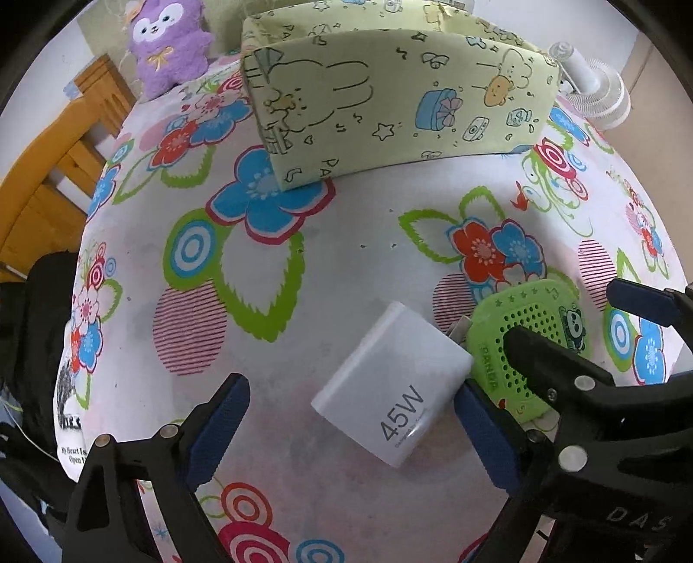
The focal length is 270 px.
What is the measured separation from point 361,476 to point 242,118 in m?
0.288

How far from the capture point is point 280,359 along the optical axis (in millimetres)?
127

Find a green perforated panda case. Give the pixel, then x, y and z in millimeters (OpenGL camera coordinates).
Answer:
[498, 326], at (76, -12, -120)

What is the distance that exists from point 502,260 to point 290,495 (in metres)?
0.175

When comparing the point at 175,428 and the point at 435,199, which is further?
the point at 435,199

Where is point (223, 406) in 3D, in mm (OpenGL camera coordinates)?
(-46, -38, -85)

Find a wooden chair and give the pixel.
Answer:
(52, 164)

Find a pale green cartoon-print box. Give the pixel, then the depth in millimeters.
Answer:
(390, 100), 105 millimeters

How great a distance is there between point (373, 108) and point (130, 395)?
0.726 feet

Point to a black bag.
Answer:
[39, 346]

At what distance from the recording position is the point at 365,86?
94 mm

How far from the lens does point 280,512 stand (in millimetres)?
103

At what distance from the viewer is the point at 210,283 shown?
141mm

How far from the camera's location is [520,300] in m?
0.123

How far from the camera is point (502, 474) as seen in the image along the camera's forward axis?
60 mm

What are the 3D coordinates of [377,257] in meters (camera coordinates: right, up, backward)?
(0.015, 0.024, -0.141)

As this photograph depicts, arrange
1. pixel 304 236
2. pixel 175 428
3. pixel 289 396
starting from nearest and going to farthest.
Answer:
pixel 175 428 → pixel 289 396 → pixel 304 236

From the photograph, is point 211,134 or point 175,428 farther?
point 211,134

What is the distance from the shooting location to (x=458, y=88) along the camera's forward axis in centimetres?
9.9

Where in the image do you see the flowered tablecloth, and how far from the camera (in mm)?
(302,269), 140 mm

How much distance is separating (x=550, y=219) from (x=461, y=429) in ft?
0.521

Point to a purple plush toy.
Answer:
[169, 43]

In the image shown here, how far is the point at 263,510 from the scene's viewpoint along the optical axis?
103 millimetres
